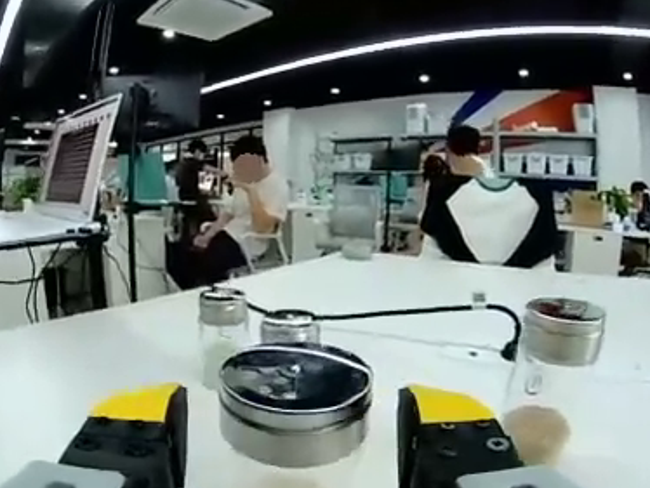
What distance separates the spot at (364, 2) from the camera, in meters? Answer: 3.011 m.
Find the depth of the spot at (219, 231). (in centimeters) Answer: 206.9 cm.
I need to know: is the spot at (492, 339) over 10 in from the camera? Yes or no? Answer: Yes.
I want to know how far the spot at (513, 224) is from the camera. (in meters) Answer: 1.068 m.
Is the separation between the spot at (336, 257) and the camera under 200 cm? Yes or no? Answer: Yes.
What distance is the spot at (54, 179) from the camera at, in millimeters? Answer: 638 mm.
